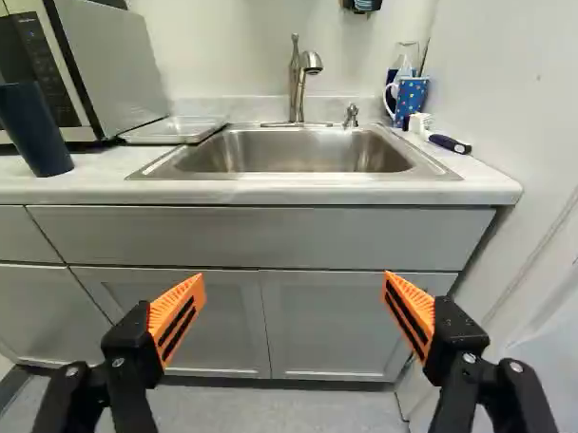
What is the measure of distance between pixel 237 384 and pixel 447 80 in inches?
48.24

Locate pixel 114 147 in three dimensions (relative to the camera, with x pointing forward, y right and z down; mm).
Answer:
(630, -475, -186)

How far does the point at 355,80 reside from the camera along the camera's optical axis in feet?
2.801

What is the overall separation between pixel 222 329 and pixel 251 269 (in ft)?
0.872

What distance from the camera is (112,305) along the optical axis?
591 mm

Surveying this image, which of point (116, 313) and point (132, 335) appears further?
point (116, 313)

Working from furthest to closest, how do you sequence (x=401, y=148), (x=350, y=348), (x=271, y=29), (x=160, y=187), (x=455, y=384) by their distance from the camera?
(x=271, y=29) → (x=350, y=348) → (x=401, y=148) → (x=160, y=187) → (x=455, y=384)

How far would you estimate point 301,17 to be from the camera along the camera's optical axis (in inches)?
30.33

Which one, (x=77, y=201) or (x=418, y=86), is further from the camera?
(x=418, y=86)

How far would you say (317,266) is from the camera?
1.604ft

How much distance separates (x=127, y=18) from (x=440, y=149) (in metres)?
0.927

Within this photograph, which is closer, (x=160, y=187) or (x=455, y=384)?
(x=455, y=384)

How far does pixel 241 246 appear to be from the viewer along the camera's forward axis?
1.526 feet

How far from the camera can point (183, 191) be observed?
414 millimetres

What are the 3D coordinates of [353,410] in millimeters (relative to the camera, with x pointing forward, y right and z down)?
(762, 229, 696)

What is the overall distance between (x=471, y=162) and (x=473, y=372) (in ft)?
1.716

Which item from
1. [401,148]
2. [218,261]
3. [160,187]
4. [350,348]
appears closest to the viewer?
[160,187]

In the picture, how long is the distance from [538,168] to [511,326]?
0.952 feet

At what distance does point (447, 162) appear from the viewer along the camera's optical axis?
480mm

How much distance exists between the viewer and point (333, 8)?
75.4cm

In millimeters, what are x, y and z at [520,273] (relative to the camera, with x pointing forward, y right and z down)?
(379, 406, 101)

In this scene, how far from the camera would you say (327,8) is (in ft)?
2.475

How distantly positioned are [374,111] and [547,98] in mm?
574
